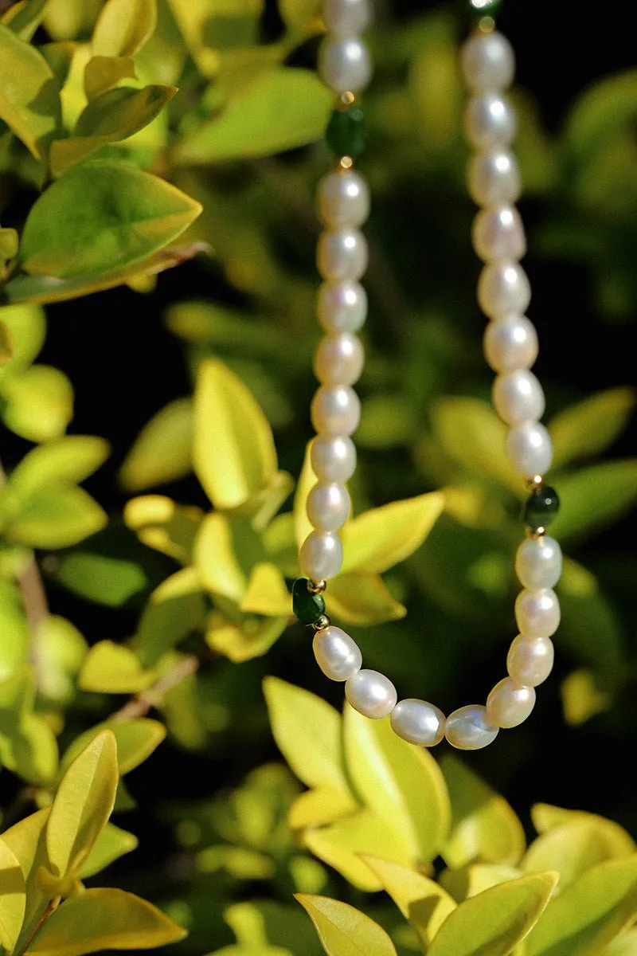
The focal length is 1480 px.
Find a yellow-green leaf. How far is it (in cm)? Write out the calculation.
Position in the image: (397, 783)
Opposite edges: (345, 704), (441, 846)
Apparent span = √((441 − 345)² + (846 − 704)²) = 171 px
Real span ≈ 2.4 cm
Depth = focal length × real span ÷ apparent span = 1480 × 2.4 ÷ 171 = 20.8 cm
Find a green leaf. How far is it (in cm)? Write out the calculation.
Position in the image: (103, 221)
Opposite edges: (23, 244), (193, 200)
Apparent span = √((193 − 23)² + (244 − 200)²) = 176 px
Real span ≈ 2.3 cm
Depth = focal length × real span ÷ apparent span = 1480 × 2.3 ÷ 176 = 19.3 cm
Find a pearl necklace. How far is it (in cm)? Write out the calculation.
Position in the image: (498, 350)
Opposite edges: (367, 0), (453, 746)
Apparent span = √((453 − 367)² + (746 − 0)²) = 751 px
Real span ≈ 10.9 cm
Depth = focal length × real span ÷ apparent span = 1480 × 10.9 ÷ 751 = 21.5 cm
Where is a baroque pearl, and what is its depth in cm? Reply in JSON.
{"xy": [343, 199], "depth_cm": 21.7}
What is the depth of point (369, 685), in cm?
20.4
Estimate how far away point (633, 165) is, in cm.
28.4
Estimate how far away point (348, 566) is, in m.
0.213
